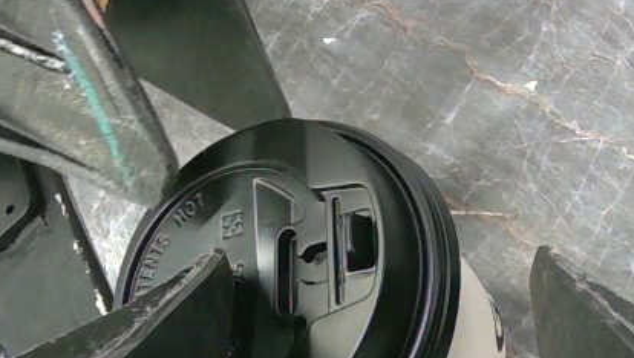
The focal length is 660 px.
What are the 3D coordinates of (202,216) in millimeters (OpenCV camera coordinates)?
(-27, 9, 164)

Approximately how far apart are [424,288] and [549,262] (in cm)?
2.6

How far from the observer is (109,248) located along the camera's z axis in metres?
0.35

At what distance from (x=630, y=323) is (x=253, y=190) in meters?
0.09

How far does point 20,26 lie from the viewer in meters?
0.15

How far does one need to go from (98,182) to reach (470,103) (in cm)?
16.6

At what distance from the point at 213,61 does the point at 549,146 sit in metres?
0.13

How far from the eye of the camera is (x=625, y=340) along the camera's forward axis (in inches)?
3.48

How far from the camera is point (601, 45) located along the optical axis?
0.840 ft

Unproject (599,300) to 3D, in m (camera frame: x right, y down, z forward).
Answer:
(0.047, 0.020, 0.106)

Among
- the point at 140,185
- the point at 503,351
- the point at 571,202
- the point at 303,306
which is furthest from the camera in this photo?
the point at 571,202

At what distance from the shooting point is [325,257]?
0.459 ft

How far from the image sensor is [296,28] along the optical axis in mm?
339

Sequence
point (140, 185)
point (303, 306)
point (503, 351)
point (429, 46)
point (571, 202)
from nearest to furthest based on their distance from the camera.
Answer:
point (303, 306)
point (140, 185)
point (503, 351)
point (571, 202)
point (429, 46)

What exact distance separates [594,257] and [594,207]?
1.9 cm

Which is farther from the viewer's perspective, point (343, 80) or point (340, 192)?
point (343, 80)

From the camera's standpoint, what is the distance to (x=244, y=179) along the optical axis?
160 millimetres

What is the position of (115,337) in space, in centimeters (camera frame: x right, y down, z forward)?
(-2.9, 2.3, 9.8)

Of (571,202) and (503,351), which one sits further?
(571,202)

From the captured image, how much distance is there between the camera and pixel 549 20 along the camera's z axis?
271 mm

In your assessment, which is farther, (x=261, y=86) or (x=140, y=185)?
(x=261, y=86)

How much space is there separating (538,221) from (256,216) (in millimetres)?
133

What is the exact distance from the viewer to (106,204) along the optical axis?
360 mm
